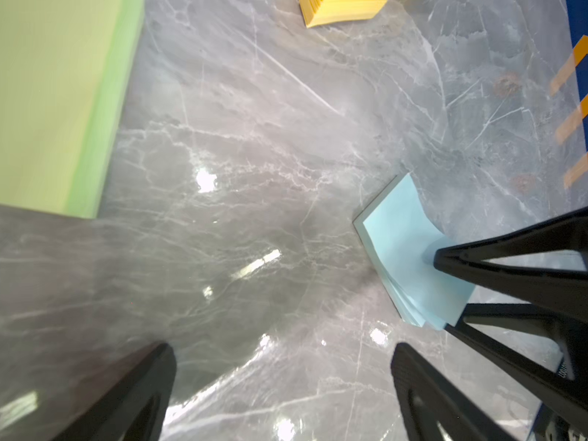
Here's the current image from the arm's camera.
Please give distance of pixel 430,152 from pixel 167,399. Report lengths in centimeters. No need to be exact. Answer in a sentence. Answer: They're about 21 cm apart.
Which sits closer to the camera, pixel 31,41 or pixel 167,399, in this frame? Answer in a sentence. Answer: That's pixel 31,41.
In terms of distance from the camera, does pixel 430,152 exceed pixel 184,186? Return a boolean. Answer: True
Estimate the camera's range to pixel 546,76. Report lengths in centimeters. No need to be exact. Tell me briefly. Answer: Estimated at 32 cm.
Farther one, pixel 102,245 or pixel 449,330? Answer in a sentence. Answer: That's pixel 449,330.
Quick check: how far is pixel 449,330 from pixel 31,41, in centimeters? No need to be exact. Tell me briefly. Answer: Around 22 cm.
